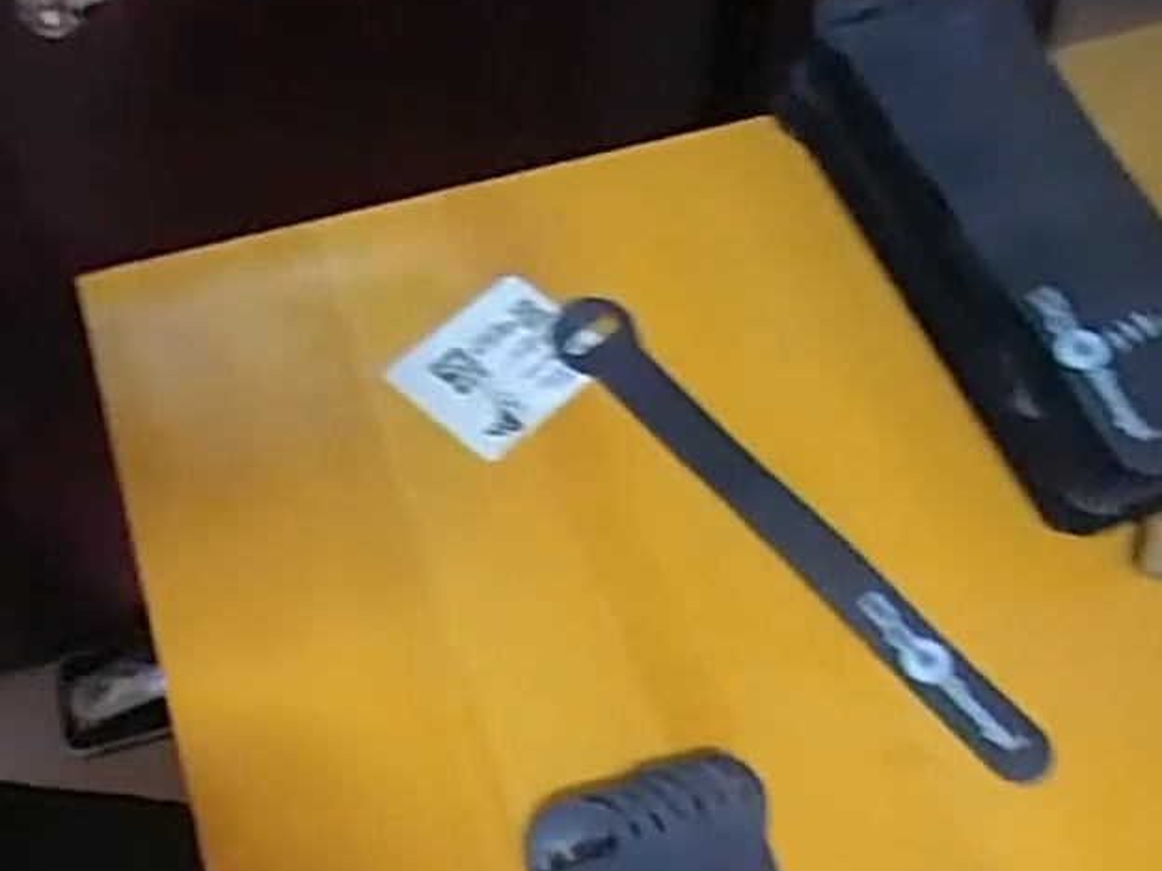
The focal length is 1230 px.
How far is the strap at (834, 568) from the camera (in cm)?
37.0
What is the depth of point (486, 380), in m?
0.40
